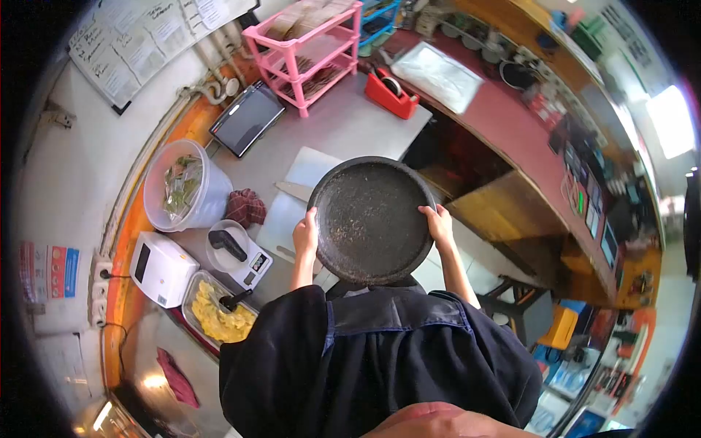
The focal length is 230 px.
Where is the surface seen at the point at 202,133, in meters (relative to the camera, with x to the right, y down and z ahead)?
(-0.539, -0.317, 0.590)

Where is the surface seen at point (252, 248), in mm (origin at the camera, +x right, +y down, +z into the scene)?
(-320, 70, 623)

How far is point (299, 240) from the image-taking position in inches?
18.85

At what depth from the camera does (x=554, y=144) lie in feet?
2.426

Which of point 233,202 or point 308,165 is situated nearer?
point 233,202

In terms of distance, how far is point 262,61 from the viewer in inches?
20.27

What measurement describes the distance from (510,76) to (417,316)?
45.30 inches

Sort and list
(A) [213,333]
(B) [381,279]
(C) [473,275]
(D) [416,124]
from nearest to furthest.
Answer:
(B) [381,279]
(A) [213,333]
(D) [416,124]
(C) [473,275]

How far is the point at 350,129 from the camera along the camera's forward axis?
713 millimetres

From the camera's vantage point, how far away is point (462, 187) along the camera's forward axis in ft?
4.376

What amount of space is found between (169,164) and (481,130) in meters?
1.088

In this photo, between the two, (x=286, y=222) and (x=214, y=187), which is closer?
(x=214, y=187)

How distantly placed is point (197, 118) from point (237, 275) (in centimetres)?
53.4

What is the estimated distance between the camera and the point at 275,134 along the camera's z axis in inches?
27.36

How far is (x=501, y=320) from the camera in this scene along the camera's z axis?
1.081 meters

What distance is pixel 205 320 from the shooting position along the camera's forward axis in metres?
0.569

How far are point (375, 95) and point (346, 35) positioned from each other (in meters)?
0.252

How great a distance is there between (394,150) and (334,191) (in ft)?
0.957

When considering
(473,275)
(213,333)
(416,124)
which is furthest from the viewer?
(473,275)

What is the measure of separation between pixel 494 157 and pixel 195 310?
161.6 cm

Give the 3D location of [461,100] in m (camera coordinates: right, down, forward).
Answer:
(0.378, -0.459, 0.671)

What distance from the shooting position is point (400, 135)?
719mm
